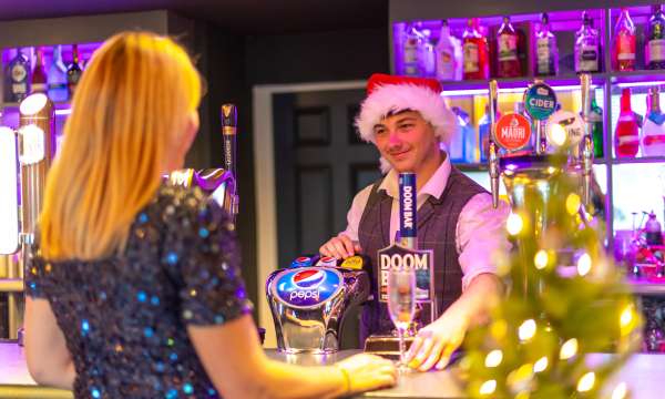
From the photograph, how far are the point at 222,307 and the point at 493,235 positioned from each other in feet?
4.62

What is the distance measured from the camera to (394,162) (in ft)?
9.05

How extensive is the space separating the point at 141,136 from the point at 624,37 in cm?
307

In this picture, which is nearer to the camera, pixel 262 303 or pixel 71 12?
pixel 71 12

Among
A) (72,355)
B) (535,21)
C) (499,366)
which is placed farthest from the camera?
(535,21)

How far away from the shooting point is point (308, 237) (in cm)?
536

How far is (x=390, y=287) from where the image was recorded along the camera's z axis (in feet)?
6.04

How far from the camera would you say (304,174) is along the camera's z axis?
5383 millimetres

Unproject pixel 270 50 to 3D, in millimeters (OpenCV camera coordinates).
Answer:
(-357, -866, 5320)

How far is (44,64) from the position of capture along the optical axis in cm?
477

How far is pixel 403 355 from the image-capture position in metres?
1.95

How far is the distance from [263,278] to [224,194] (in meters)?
3.19

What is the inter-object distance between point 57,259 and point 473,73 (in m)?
2.90

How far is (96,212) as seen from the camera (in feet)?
4.11

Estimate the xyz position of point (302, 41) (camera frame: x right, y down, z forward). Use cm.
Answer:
(-17, -91, 525)

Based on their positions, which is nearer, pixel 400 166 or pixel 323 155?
pixel 400 166

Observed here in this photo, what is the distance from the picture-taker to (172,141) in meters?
1.27

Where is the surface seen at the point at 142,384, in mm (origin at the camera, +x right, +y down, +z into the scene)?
(-278, 270, 1339)

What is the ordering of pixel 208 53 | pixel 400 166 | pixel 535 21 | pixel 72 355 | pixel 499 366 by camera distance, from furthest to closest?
pixel 208 53 → pixel 535 21 → pixel 400 166 → pixel 72 355 → pixel 499 366

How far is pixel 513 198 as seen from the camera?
1.98 metres

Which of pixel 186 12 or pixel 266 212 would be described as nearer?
pixel 186 12

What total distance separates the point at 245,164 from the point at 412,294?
353 centimetres

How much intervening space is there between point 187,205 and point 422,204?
1.54 m
